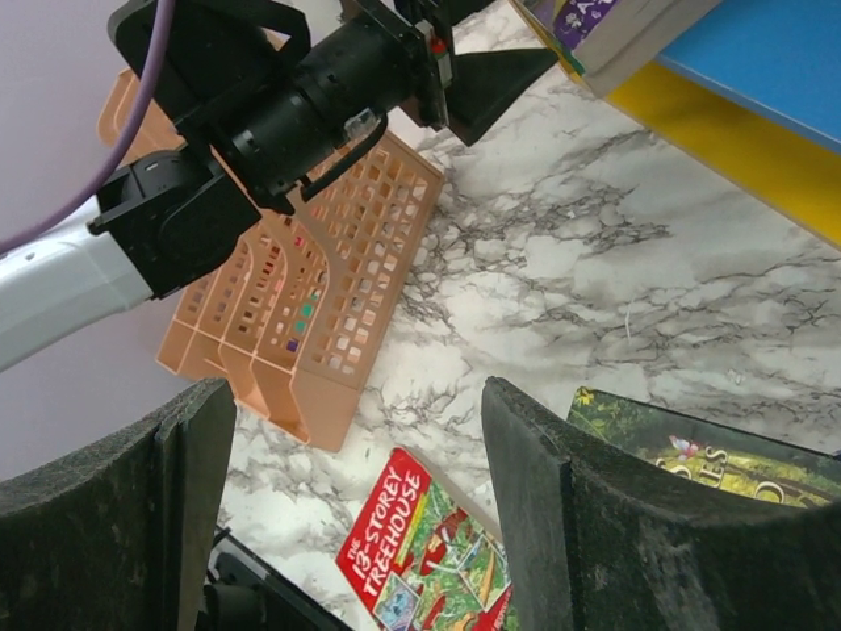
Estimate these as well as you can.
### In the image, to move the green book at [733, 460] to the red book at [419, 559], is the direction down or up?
down

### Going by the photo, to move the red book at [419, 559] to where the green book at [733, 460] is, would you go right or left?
right

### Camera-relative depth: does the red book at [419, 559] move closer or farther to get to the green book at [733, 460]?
closer

